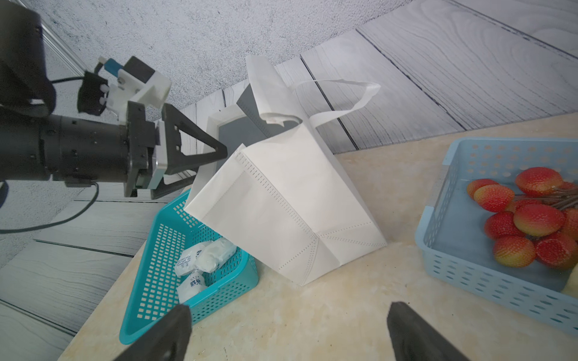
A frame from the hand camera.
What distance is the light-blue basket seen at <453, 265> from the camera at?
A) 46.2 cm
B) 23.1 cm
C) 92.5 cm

B

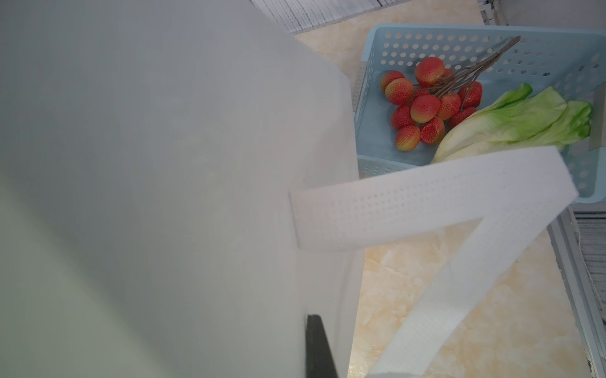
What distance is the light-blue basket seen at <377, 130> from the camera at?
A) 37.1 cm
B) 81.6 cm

A

